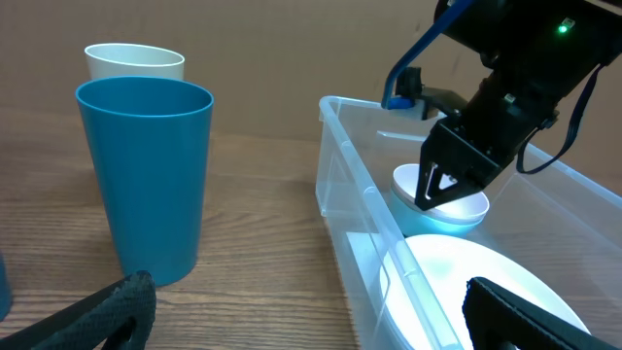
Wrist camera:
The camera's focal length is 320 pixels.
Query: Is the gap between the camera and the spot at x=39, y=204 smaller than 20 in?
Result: yes
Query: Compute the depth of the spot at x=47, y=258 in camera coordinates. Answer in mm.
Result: The camera sees the spot at x=47, y=258 at a depth of 286 mm.
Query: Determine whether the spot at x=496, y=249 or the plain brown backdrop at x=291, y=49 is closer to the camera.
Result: Comparing the spot at x=496, y=249 with the plain brown backdrop at x=291, y=49, the nearer to the camera is the spot at x=496, y=249.
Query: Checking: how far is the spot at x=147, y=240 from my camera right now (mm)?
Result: Along the camera's viewing axis, the spot at x=147, y=240 is 250 mm out.
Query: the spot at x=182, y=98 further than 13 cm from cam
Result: yes
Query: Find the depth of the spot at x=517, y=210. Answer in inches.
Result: The spot at x=517, y=210 lies at roughly 17.1 in from the camera.
